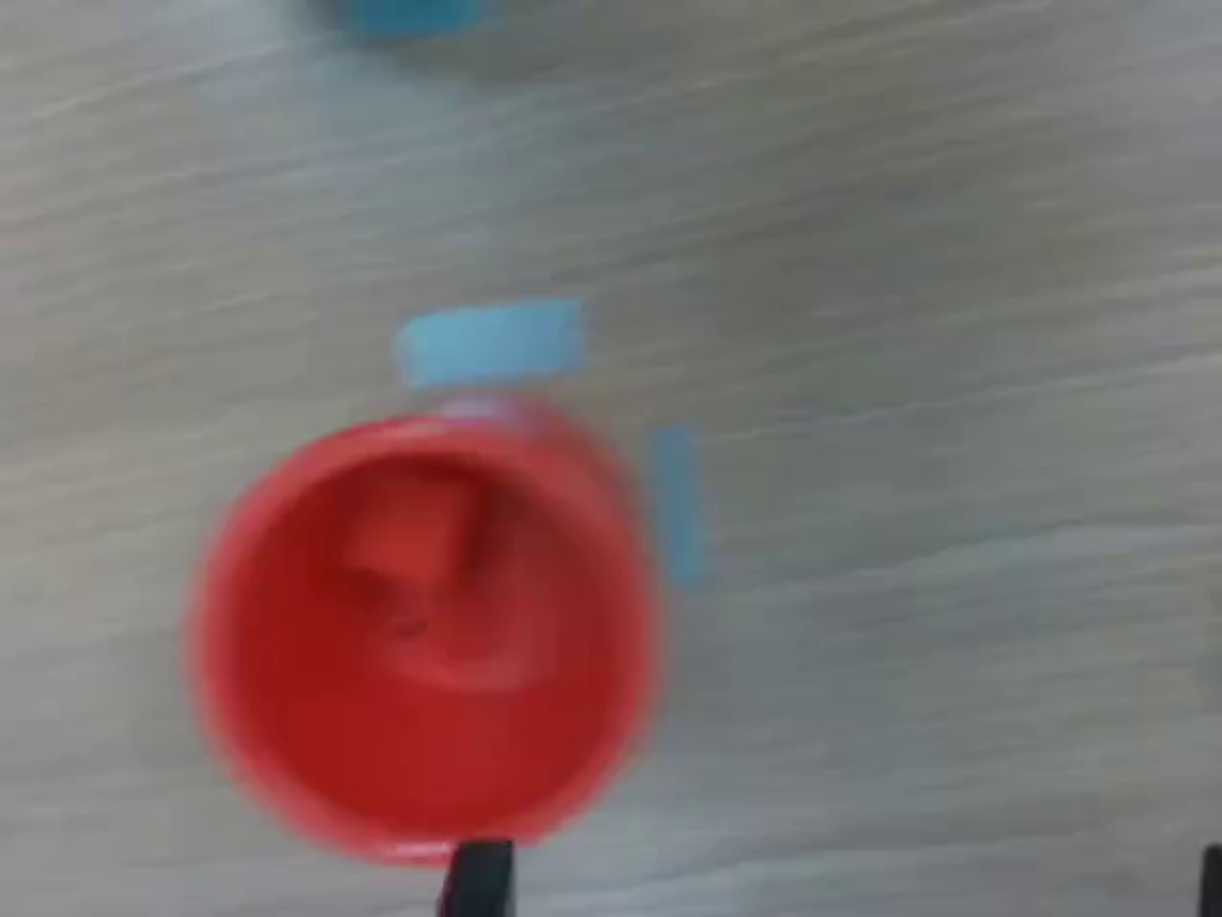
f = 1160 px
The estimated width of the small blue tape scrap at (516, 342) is 1.9 centimeters.
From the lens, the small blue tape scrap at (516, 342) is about 29.3 centimeters away.
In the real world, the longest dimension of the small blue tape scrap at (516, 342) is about 4.8 centimeters.
